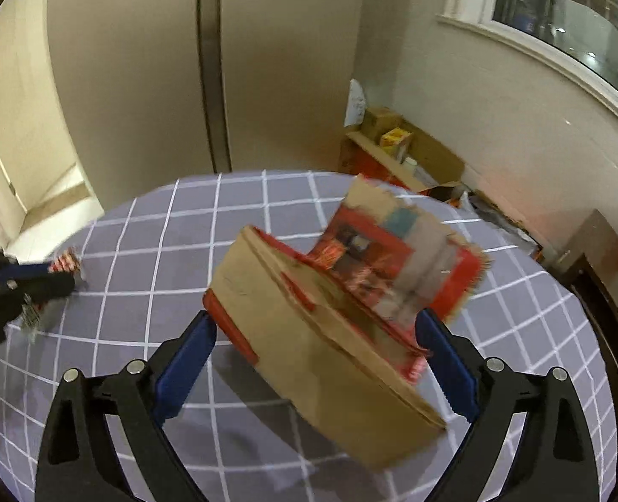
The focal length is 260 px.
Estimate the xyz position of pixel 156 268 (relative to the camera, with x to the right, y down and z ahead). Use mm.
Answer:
(-100, 12, 151)

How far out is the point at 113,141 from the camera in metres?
0.520

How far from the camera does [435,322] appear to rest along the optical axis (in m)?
0.092

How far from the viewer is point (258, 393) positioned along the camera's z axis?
0.113 meters

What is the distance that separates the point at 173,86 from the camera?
50.9cm

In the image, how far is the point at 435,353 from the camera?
88mm

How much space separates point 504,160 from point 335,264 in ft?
3.070

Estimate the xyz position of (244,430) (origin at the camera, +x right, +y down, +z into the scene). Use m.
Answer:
(-0.031, 0.086, 0.101)

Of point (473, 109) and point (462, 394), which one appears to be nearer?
point (462, 394)

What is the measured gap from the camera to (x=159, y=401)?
2.32 inches

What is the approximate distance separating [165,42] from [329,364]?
2.351 ft

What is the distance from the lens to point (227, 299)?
0.094 m

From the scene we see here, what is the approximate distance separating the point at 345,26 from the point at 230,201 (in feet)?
2.494

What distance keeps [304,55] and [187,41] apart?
34.0 centimetres

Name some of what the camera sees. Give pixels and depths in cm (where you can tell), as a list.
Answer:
- packet (65, 263)
- table (145, 241): 16.4 cm
- cardboard box (327, 317): 7.9 cm

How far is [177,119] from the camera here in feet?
1.916

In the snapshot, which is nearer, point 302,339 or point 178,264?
point 302,339

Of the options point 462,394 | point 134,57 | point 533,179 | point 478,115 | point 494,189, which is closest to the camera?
point 462,394
